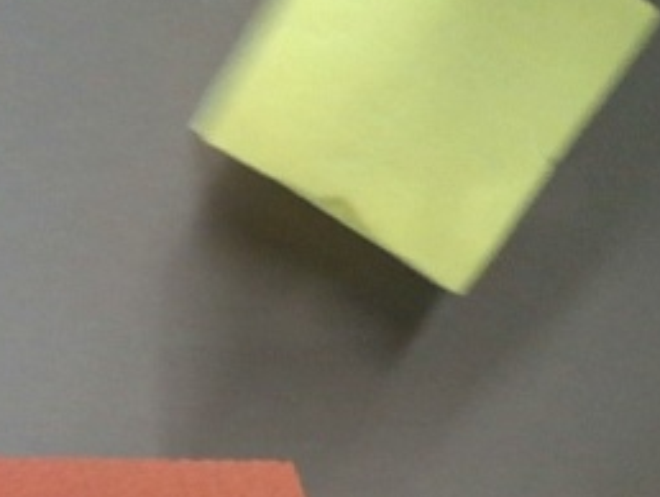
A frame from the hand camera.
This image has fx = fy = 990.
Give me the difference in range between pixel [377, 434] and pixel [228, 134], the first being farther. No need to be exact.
74 millimetres
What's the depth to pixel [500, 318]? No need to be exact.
261 millimetres
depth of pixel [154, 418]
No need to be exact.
250 millimetres
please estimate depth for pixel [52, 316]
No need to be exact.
241 millimetres
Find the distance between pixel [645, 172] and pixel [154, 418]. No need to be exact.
136 millimetres
